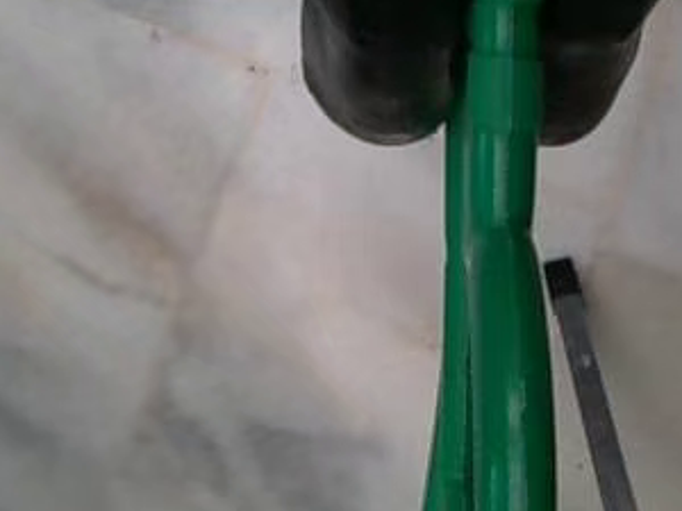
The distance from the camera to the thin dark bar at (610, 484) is 52 centimeters.
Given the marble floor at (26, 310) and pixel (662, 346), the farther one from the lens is the marble floor at (26, 310).
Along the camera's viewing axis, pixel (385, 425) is 71 centimeters out.
